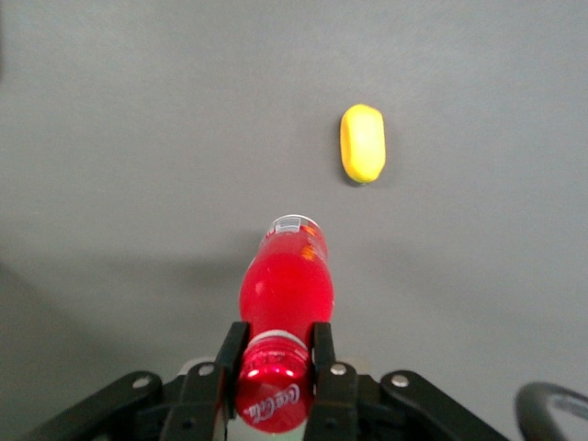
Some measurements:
range to the point at (305,267):
18.7 centimetres
sensor-to-point at (431,243) distance:
43.8 centimetres
the bottle near (288,289) camera range:
16.7 centimetres
